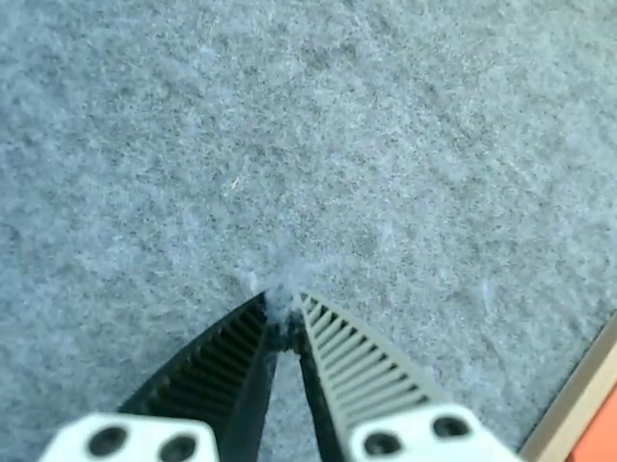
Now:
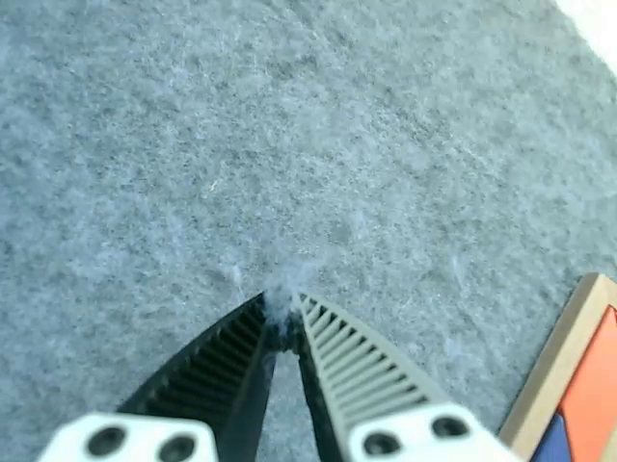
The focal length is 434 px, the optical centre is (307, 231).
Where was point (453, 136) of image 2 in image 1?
[497, 145]
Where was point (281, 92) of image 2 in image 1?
[314, 84]
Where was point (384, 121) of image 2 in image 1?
[423, 124]
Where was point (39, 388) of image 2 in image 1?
[40, 384]
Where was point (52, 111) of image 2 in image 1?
[66, 87]
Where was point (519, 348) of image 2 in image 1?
[540, 381]
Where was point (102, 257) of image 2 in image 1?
[113, 251]
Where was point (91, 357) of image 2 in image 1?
[95, 356]
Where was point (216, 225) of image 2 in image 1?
[235, 227]
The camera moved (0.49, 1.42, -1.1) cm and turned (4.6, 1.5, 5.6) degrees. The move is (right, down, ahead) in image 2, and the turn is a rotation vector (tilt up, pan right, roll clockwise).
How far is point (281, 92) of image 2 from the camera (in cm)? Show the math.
Same point in image 1: (314, 84)
Lens distortion: small
Corrected for the turn = (314, 84) rotated by (-4.6, -1.5, -5.6) degrees = (290, 122)
Parallax in y = 122 - 92 = 30 px
Pixels from centre = 122 - 231 = -109 px
Depth = (focal length * move down - pixels from centre * move ahead) / parallax = (434 * 1.42 - (-109) * (-1.1)) / 30 = (616.28 - 119.9) / 30 = 496.38 / 30 = 16.5 cm
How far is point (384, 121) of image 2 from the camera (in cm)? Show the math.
Same point in image 1: (423, 124)
Lens distortion: small
Corrected for the turn = (423, 124) rotated by (-4.6, -1.5, -5.6) degrees = (400, 151)
Parallax in y = 151 - 121 = 30 px
Pixels from centre = 151 - 231 = -80 px
Depth = (focal length * move down - pixels from centre * move ahead) / parallax = (434 * 1.42 - (-80) * (-1.1)) / 30 = (616.28 - 88) / 30 = 528.28 / 30 = 17.6 cm
